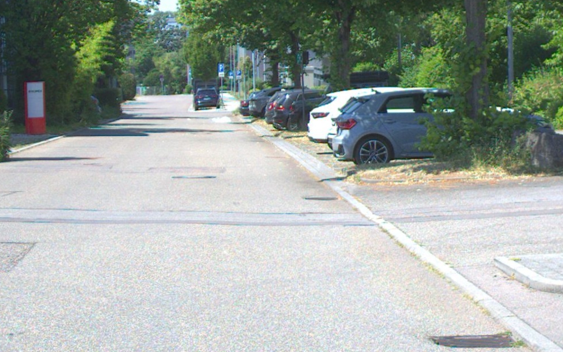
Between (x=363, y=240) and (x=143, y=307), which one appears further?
(x=363, y=240)

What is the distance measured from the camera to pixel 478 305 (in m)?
14.2

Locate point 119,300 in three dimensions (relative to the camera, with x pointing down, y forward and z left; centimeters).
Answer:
(91, 1446, 119)

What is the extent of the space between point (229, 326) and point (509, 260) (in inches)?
193

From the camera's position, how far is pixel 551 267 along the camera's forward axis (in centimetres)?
1562

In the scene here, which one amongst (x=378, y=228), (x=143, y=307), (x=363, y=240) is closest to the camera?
(x=143, y=307)

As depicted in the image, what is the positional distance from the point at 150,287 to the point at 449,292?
2.36 meters

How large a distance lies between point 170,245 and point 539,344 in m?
8.29

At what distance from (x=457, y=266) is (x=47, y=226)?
6.74m

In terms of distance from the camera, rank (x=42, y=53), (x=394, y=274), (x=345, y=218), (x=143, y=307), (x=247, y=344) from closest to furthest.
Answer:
(x=247, y=344) < (x=143, y=307) < (x=394, y=274) < (x=345, y=218) < (x=42, y=53)

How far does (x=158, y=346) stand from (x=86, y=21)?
5915 centimetres

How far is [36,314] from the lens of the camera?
13642 millimetres

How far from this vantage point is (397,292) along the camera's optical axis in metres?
15.1

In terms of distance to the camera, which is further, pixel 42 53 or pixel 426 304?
pixel 42 53

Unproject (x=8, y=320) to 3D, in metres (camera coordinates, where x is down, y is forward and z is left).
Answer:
(0.97, 13.27, 1.85)

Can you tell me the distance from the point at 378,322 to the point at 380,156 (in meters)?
21.4

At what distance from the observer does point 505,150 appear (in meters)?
30.6

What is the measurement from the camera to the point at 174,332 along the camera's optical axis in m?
12.6

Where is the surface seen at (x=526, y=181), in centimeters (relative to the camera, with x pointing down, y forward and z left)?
(8, 2918, -367)

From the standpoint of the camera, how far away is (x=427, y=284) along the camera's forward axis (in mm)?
15838

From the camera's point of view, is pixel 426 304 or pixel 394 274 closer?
pixel 426 304

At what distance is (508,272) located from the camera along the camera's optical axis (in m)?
16.0

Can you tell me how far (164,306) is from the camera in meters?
14.1
